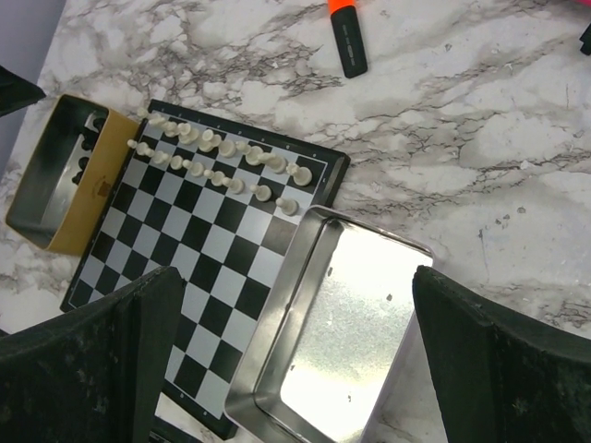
ok so the silver tray at (351,323) and the board at (185,249), which one is further away from the camera in this shot
board

ok so the point at (469,213) and the point at (54,138), which one is further away from the camera in this shot
point at (54,138)

ok so the point at (125,113) and the point at (331,80), which one is further away from the camera in this shot
point at (125,113)

Measure how far the board at (185,249) and the silver tray at (351,323) are from each other. Measure in inches.
7.6

I want to know how far the point at (392,321) is from the camera. Measure in inches.
12.9

Along the viewing direction, how far away is the point at (262,383)? Measure in inches.
14.3

Tell me how far into the scene the point at (434,69) sits, measured from the camera. Measure in inches.
14.3

